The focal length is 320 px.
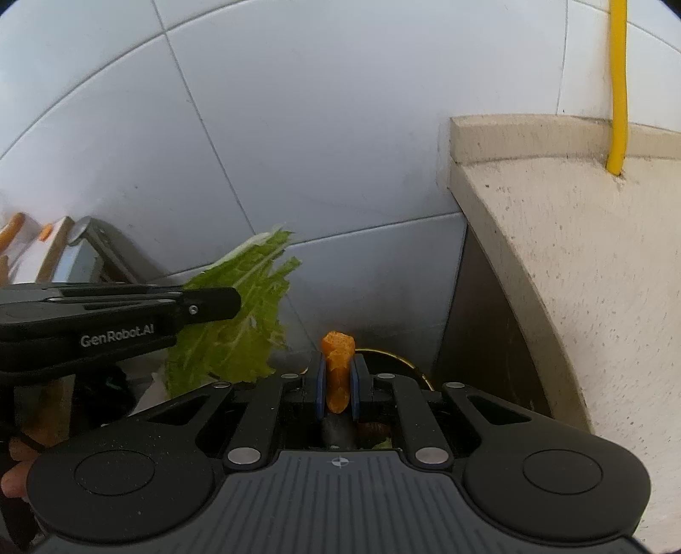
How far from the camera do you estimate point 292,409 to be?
8.7 centimetres

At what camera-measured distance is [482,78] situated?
0.201 metres

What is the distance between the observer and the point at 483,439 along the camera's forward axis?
0.059 m

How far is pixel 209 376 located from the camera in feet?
0.608

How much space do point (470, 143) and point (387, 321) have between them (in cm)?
30.9

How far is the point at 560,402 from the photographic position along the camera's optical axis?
151 mm

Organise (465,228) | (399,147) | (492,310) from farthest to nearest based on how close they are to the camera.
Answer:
(465,228), (492,310), (399,147)

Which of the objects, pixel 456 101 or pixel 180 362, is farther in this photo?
pixel 456 101

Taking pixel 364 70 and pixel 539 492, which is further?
pixel 364 70

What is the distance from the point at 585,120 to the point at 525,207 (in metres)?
0.148

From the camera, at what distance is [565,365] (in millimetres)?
145

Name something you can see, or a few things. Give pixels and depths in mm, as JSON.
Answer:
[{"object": "metal appliance", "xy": [85, 252], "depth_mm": 235}]

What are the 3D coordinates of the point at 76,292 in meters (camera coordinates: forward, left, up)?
(0.125, 0.138, -0.001)

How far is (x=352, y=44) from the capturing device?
178 millimetres

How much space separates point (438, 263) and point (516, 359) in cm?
17.0

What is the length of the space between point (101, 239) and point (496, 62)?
1.323 ft

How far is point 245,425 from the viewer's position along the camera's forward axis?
6.6cm

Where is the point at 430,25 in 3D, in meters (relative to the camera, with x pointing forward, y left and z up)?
(0.166, -0.066, 0.192)
